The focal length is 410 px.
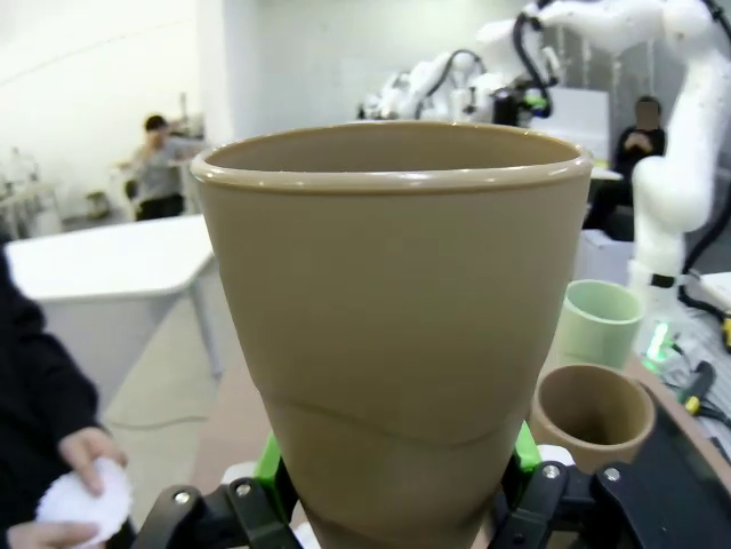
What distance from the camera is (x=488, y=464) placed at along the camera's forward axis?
0.089 meters

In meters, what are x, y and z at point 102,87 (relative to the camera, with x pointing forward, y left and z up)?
(3.529, 2.832, 2.084)

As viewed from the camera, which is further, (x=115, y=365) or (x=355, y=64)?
(x=355, y=64)

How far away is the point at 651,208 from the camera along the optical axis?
0.637 m

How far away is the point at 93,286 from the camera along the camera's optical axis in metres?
0.865

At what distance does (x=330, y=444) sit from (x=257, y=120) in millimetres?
4337

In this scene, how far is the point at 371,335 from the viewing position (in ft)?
0.205

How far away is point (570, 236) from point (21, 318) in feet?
1.821

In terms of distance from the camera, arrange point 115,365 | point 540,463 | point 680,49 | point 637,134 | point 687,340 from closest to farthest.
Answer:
point 540,463, point 680,49, point 687,340, point 115,365, point 637,134

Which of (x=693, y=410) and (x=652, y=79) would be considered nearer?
(x=693, y=410)

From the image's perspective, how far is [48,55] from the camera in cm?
321.4

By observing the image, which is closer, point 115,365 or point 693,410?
point 693,410

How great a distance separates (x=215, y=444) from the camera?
0.427m

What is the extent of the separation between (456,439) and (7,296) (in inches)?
21.01

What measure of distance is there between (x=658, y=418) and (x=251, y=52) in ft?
14.146

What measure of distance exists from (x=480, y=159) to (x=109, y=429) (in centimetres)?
187.3

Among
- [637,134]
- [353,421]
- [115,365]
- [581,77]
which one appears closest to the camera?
[353,421]

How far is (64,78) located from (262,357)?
5.206m

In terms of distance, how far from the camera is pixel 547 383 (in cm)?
26.5

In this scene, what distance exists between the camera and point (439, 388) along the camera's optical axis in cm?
6.9

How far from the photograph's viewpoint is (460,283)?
58 mm

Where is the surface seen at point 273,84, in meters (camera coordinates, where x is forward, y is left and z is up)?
(4.296, 1.030, 2.224)

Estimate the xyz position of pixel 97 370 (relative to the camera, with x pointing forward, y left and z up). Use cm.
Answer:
(177.8, 135.0, -45.1)
